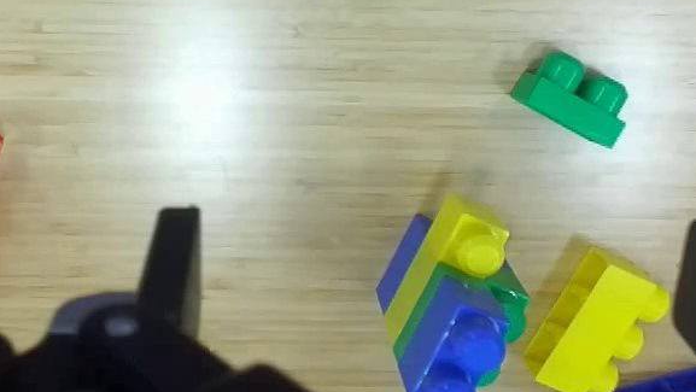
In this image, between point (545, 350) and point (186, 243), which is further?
point (545, 350)

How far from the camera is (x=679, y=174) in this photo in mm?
605

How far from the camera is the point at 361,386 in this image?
0.641 meters

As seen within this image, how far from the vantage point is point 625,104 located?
0.583 metres

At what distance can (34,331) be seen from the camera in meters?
0.603

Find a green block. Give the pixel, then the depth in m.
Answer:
(567, 104), 0.543 m

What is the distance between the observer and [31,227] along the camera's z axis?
57.6cm

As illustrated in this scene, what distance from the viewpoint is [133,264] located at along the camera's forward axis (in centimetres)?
59.2

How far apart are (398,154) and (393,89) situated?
0.145 feet

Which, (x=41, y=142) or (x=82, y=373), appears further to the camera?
(x=41, y=142)

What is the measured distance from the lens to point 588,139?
0.562 meters

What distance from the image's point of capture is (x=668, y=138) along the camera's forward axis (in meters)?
0.595

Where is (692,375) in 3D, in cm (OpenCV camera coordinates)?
(24.1, 12.5, 65.0)

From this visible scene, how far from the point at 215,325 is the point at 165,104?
0.527 feet

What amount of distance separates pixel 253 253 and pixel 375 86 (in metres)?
0.140

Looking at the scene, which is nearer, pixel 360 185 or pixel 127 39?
pixel 127 39

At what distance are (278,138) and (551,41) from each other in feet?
0.604

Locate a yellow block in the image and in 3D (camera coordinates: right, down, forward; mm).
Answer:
(595, 328), at (161, 86, 602)

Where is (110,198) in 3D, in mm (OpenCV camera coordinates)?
(-156, 1, 573)
